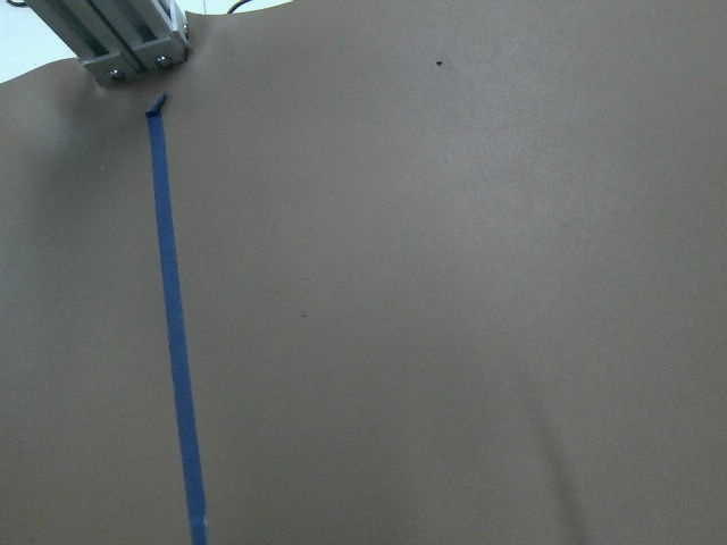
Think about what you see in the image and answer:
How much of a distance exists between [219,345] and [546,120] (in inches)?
8.98

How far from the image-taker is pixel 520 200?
0.968ft

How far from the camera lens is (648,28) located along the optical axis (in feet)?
1.029

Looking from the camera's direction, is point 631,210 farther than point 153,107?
No

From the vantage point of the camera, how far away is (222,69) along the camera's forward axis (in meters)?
0.347

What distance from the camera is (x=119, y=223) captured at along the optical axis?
12.83 inches

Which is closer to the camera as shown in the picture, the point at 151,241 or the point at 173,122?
the point at 151,241

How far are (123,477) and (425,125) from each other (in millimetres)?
261

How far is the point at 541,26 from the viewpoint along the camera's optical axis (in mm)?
324

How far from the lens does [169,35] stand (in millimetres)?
325

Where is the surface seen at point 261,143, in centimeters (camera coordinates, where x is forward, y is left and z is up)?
(32.8, 6.4, 8.0)

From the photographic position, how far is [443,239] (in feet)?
0.968

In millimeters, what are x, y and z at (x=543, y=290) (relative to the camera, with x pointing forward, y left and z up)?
(280, -95, -10)

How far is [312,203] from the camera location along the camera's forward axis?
31.2 cm

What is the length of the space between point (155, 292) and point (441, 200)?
17.6 cm

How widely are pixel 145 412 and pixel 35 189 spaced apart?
170 mm

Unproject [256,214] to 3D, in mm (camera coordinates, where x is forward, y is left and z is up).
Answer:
(315, 65, 34)

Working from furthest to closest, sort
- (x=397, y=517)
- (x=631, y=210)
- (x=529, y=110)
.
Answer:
(x=529, y=110)
(x=631, y=210)
(x=397, y=517)

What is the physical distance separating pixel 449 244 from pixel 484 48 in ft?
0.427

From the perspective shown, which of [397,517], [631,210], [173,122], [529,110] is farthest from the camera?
[173,122]

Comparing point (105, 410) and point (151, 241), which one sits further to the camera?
point (151, 241)

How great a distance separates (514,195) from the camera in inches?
11.67

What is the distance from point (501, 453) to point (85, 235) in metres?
0.275
